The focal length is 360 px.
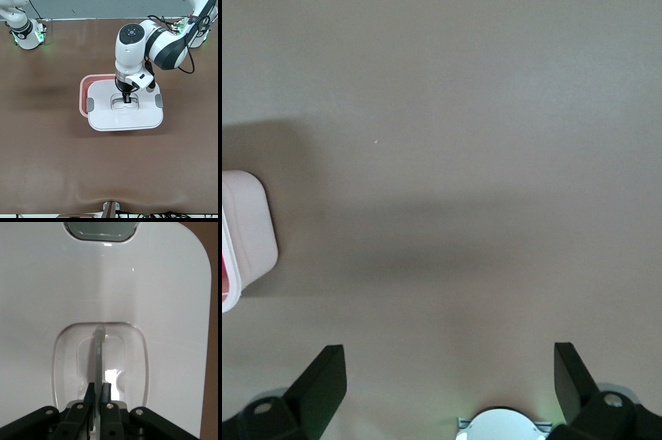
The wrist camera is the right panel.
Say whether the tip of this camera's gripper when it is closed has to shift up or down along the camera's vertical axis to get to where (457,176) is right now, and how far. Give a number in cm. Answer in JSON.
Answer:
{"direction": "up", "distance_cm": 13.3}

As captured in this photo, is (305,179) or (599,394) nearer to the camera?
(599,394)

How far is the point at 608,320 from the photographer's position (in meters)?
0.596

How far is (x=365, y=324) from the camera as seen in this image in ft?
2.301

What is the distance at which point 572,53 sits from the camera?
51.5 cm

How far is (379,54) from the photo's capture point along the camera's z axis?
1.897 ft

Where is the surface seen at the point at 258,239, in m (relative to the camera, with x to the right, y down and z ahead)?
(-0.310, 0.033, 0.626)

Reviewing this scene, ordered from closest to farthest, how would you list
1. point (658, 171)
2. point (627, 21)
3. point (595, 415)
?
point (595, 415) → point (627, 21) → point (658, 171)

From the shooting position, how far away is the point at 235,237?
568 mm

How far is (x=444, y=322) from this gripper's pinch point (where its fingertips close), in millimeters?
517

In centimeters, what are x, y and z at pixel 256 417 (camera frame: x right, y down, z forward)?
(-5.2, 5.6, 10.4)

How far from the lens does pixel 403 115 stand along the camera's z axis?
1.941 ft

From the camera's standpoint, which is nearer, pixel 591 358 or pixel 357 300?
pixel 591 358

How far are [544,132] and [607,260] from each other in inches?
9.35

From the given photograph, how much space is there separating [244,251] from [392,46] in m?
0.401

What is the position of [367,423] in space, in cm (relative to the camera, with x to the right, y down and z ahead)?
(-15.7, 43.2, 76.0)

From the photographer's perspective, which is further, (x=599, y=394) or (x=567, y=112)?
(x=567, y=112)

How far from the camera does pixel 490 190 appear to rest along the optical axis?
58.9cm

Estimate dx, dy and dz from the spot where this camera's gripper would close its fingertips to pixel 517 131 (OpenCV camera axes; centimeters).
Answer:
(11.7, -20.2, 39.4)

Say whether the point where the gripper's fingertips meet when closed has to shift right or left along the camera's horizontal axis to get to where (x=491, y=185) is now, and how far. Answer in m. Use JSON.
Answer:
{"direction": "right", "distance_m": 0.078}

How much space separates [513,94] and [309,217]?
42.1 centimetres

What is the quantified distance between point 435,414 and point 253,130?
640mm

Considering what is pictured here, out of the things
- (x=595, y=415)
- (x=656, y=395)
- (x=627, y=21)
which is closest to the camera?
(x=595, y=415)

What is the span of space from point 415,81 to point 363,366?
55.1 cm

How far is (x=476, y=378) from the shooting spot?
67.8cm

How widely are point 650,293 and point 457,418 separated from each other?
1.463ft

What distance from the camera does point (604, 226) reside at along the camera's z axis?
0.562 metres
